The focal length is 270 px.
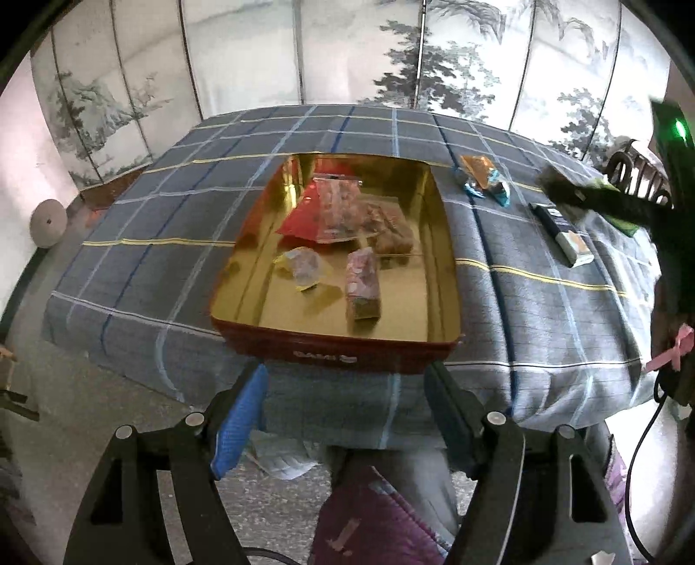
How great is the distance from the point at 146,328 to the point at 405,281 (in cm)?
25.8

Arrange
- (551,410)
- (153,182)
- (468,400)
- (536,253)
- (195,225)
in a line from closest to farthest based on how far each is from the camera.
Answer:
1. (468,400)
2. (551,410)
3. (536,253)
4. (195,225)
5. (153,182)

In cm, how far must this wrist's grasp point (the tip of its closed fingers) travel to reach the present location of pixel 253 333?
7.0

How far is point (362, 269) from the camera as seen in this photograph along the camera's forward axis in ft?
0.683

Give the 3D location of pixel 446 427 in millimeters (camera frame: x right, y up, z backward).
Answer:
(35, -46, -81)

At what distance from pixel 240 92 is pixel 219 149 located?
2.588ft

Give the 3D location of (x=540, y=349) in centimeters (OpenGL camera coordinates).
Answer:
(17.7, -5.0, -19.5)

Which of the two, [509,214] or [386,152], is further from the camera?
[386,152]

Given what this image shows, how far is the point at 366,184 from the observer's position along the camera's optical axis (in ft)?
1.048

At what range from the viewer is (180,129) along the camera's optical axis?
98.7 cm

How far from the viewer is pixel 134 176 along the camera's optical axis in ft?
3.915

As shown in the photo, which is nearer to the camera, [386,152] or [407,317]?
[407,317]

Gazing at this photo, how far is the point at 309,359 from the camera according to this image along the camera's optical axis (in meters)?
0.185

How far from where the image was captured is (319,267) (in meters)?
0.226

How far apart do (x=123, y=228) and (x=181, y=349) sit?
28.0 centimetres

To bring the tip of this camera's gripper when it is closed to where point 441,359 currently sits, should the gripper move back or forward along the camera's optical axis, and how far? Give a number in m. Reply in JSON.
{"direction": "forward", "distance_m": 0.038}

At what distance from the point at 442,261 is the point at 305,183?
20.1 cm

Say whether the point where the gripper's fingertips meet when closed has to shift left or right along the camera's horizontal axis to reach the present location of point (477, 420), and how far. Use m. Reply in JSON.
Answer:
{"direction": "right", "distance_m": 0.042}

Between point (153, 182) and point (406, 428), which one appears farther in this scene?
point (153, 182)

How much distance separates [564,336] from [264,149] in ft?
1.701

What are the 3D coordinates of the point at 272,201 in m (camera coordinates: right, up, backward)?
(-0.079, 0.099, -0.264)

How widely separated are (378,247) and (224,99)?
121.5cm

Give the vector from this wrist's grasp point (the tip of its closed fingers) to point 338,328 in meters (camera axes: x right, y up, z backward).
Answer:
(-0.006, 0.008, -0.086)

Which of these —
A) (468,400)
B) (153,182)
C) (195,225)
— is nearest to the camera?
(468,400)

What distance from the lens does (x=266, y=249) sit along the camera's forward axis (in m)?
0.262

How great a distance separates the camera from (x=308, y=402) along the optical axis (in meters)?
0.186

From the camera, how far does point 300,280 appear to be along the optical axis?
0.710 feet
